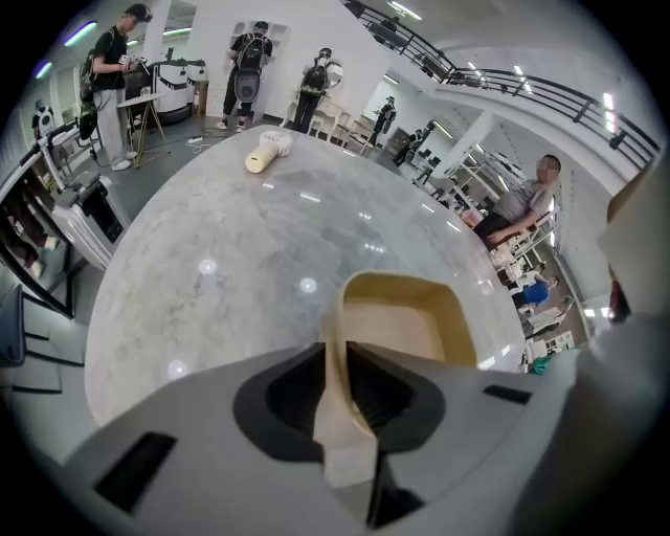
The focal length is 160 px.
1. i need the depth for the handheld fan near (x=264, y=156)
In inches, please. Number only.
7.6
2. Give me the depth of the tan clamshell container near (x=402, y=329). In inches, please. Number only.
6.1
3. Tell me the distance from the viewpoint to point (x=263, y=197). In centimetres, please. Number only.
18.2
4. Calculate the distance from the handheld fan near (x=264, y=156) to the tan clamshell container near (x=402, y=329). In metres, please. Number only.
0.293
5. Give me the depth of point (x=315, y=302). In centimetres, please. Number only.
14.2
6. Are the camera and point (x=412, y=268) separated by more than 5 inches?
Yes
